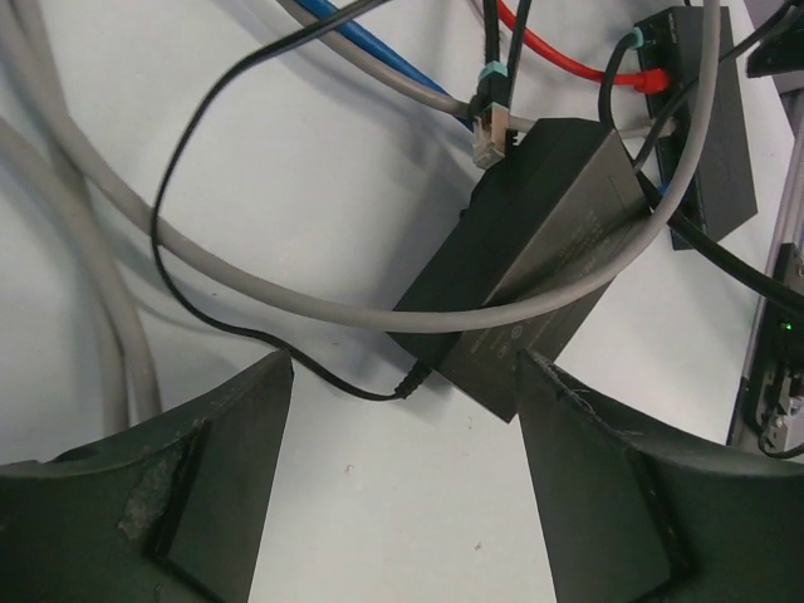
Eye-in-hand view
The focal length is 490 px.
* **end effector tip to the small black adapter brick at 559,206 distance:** 3 in
